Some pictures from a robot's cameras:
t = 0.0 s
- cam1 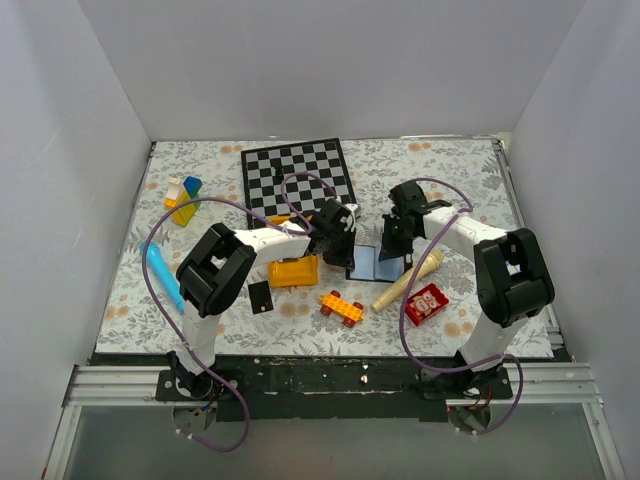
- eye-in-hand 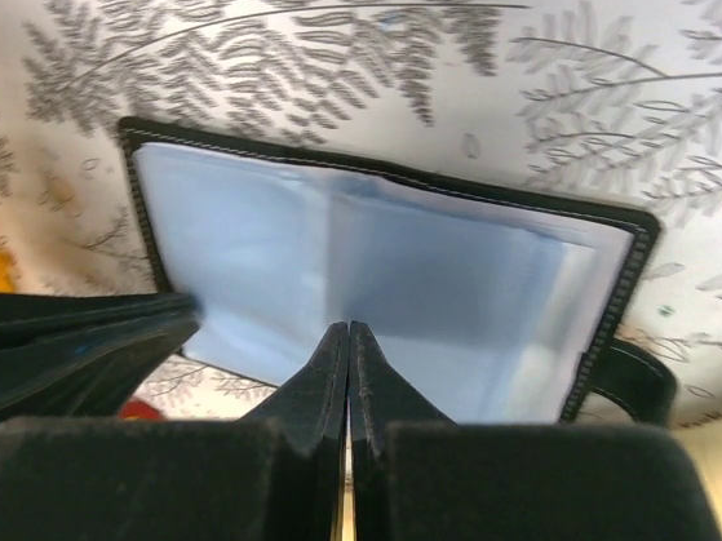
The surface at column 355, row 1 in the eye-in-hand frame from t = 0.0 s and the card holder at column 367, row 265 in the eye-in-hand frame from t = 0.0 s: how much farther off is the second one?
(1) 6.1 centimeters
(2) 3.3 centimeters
2
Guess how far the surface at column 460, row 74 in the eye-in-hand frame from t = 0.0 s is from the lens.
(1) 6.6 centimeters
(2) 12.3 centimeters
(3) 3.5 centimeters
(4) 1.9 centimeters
2
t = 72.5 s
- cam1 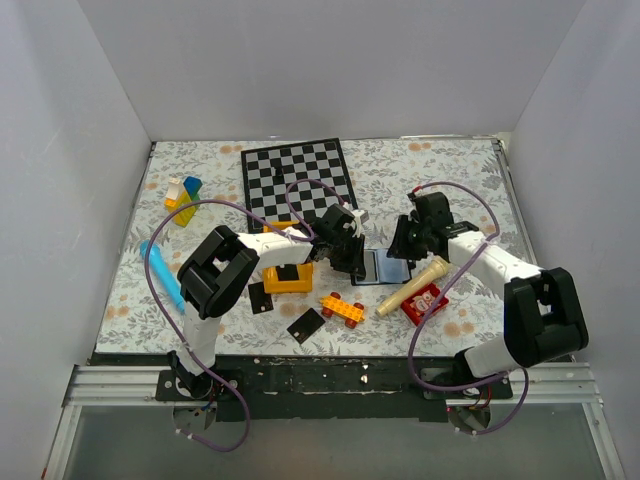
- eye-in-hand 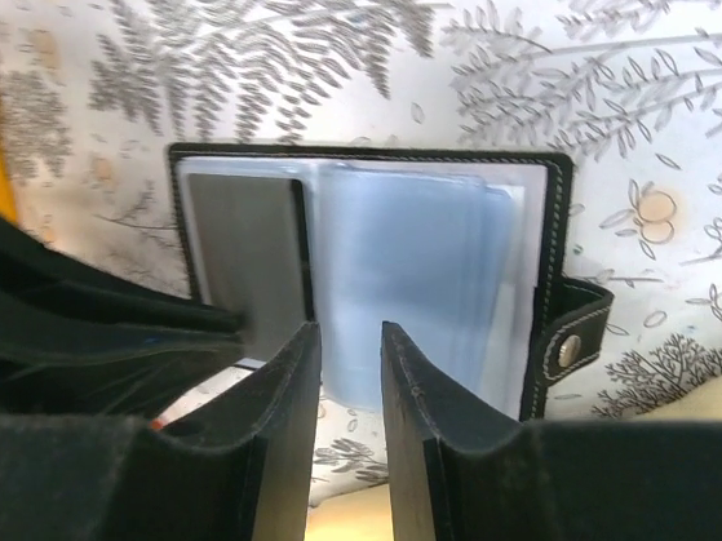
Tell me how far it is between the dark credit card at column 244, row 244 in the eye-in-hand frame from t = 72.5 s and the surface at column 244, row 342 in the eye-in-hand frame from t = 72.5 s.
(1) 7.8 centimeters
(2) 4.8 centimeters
2
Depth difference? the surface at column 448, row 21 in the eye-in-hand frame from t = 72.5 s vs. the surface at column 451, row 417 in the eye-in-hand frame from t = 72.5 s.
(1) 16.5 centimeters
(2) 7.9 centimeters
2
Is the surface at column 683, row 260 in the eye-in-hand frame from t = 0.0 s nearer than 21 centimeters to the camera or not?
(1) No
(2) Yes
2
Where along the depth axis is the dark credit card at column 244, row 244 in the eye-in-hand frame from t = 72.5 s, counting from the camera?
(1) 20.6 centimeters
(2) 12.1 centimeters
1
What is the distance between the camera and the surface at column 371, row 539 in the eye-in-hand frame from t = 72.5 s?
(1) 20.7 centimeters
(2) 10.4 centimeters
1
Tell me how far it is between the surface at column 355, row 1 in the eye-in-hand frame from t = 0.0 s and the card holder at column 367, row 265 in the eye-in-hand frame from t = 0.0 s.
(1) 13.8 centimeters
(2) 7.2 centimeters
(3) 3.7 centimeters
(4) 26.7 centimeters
2
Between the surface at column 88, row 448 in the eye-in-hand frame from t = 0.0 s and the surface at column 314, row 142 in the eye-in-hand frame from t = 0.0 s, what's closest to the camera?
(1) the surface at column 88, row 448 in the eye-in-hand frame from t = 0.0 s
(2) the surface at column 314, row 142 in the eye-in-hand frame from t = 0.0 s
1
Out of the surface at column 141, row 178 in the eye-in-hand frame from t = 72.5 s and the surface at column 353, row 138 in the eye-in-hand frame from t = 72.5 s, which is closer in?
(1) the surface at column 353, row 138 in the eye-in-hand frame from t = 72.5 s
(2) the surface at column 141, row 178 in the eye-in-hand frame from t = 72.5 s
1
